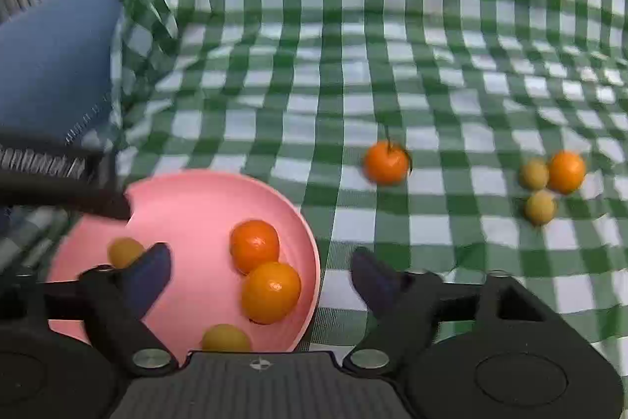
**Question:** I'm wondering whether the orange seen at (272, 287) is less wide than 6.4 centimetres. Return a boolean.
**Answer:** True

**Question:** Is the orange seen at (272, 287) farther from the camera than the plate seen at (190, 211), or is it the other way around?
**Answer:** It's the plate.

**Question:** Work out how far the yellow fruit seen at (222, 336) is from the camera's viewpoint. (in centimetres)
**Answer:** Estimated at 19.8 centimetres.

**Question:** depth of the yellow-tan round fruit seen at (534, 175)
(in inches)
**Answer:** 10.3 inches from the camera.

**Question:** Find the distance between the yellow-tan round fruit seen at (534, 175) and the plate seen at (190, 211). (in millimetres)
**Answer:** The distance is about 301 millimetres.

